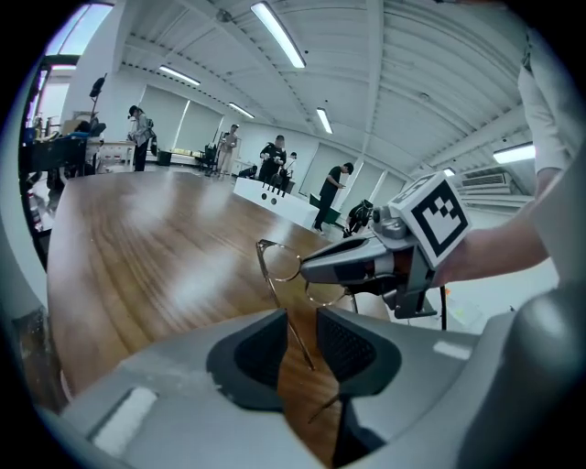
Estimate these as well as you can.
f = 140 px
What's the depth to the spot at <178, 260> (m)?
0.162m.

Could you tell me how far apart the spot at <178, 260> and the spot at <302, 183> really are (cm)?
About 489.1cm apart.

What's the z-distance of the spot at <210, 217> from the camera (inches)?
It's 12.1in away.

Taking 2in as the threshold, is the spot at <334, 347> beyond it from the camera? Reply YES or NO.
YES

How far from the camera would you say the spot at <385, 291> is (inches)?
Roughly 5.9in.

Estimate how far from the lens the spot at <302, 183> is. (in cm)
Approximately 464.2cm.

